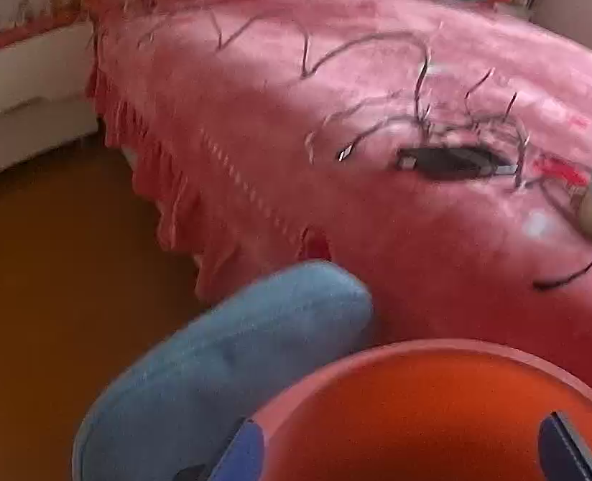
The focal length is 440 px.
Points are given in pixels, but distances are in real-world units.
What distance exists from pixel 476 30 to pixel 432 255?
106.7 cm

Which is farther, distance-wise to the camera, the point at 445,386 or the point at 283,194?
the point at 283,194

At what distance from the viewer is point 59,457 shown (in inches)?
23.99

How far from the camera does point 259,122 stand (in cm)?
52.7

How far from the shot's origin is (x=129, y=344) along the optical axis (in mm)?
790

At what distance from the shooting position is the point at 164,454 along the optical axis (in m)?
0.217

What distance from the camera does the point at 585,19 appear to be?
209.9 cm

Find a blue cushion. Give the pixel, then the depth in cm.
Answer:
[235,355], 24.7 cm

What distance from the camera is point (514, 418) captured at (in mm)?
204

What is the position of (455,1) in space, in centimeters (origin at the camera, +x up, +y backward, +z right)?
(107.3, -163.0, 61.7)

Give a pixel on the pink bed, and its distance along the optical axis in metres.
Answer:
[407, 75], 0.676 metres

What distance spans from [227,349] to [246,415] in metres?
0.041

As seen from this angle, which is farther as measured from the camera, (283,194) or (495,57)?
(495,57)

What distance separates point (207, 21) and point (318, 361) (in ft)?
2.848

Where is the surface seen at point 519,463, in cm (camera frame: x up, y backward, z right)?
(-12.9, -20.7, 12.6)

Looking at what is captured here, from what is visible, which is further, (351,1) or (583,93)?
(351,1)

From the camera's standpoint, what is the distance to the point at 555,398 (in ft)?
0.618

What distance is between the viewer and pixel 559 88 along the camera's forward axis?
0.763 m

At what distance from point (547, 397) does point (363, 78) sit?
1.772 ft

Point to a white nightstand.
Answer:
(19, 111)
